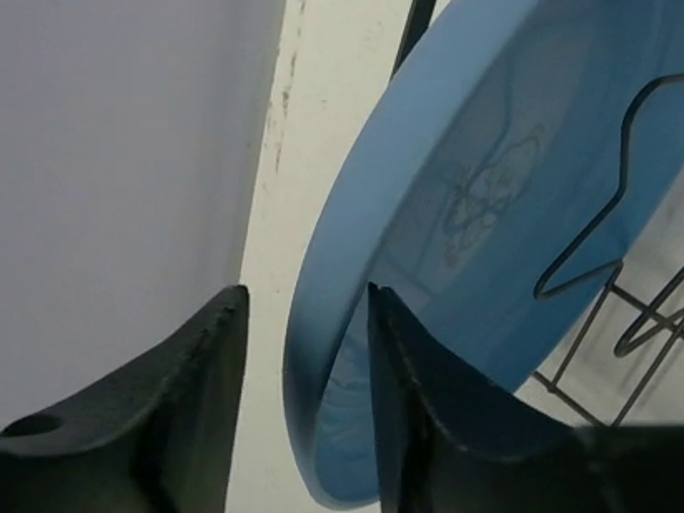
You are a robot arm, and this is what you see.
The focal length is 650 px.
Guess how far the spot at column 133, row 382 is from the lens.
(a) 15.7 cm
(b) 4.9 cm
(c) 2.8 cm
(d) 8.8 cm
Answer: d
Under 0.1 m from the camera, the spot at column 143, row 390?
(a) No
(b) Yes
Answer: b
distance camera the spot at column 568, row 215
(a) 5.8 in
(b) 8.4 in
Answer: b
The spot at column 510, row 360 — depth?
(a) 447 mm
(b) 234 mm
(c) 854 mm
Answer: b
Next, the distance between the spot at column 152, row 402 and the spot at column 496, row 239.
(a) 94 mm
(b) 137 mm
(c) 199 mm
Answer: b
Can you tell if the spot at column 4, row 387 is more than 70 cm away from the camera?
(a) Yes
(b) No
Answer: b
